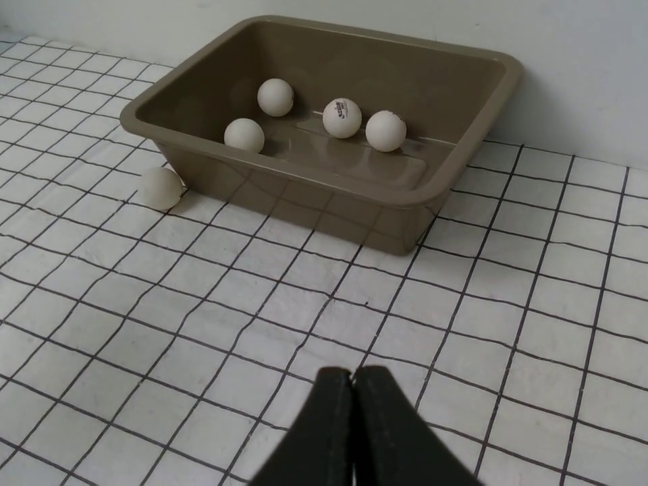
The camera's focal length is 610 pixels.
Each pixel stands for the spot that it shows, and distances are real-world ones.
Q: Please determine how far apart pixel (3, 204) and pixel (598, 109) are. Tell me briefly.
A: About 59.1 cm apart.
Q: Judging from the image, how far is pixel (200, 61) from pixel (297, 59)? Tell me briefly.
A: Close to 10.8 cm.
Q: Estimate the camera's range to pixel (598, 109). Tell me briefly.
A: 55.7 cm.
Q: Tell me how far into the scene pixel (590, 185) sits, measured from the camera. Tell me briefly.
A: Approximately 56.2 cm.
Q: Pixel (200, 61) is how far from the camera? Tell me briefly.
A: Close to 62.0 cm.
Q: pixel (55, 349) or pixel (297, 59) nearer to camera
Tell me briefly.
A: Pixel (55, 349), by the look of it.
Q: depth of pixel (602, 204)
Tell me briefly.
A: About 54.3 cm.
